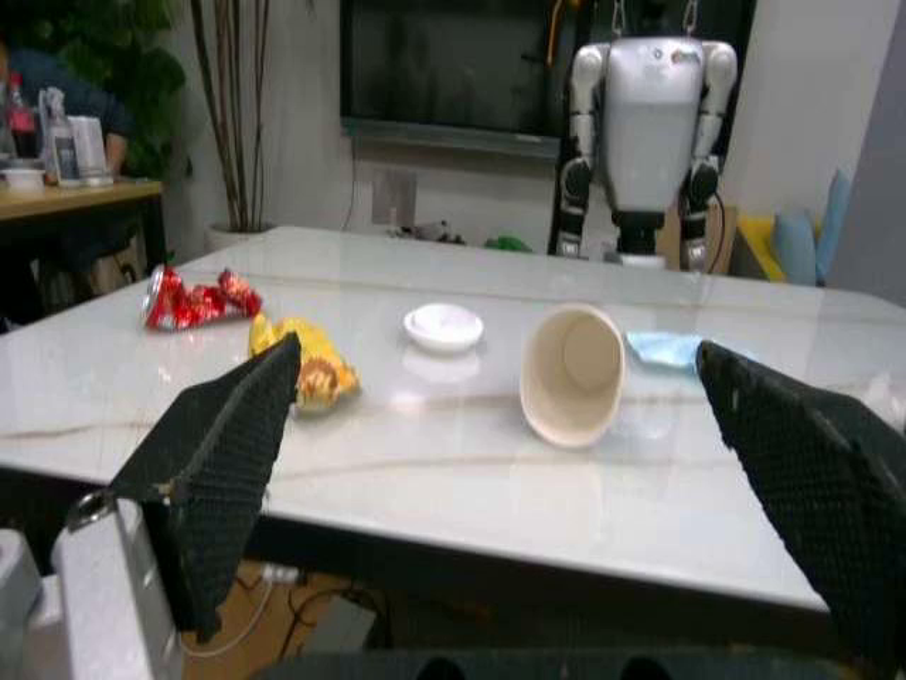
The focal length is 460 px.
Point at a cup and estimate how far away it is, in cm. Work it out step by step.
Location: (574, 361)
Opposite edges: (523, 368), (621, 382)
Apparent size = √((621 - 523)² + (382 - 368)²) = 99 px
True size ≈ 8.0 cm
Depth = focal length · true size / apparent size = 460 · 8.0 / 99 = 37.2 cm
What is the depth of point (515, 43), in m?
2.23
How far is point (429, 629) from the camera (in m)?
1.09
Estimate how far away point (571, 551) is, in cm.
29.1
